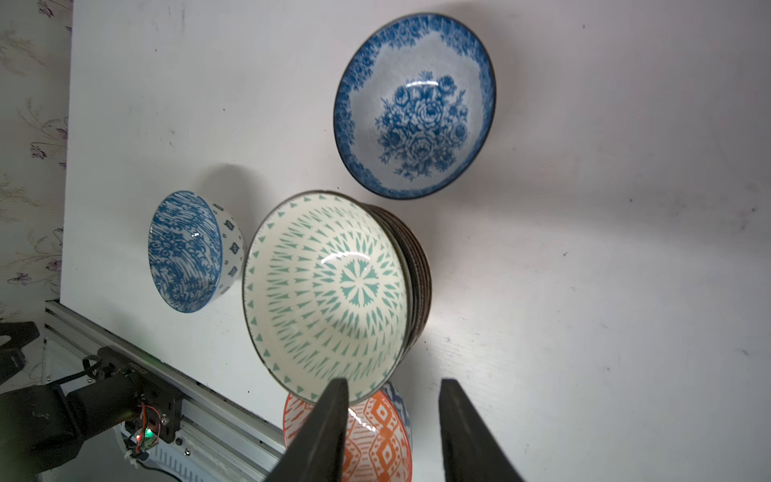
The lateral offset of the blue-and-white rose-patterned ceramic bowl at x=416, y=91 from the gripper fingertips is 2 cm right.
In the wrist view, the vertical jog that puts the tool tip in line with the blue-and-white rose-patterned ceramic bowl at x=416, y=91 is 9 cm up.
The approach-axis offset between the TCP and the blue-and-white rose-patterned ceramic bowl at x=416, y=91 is 19 cm.
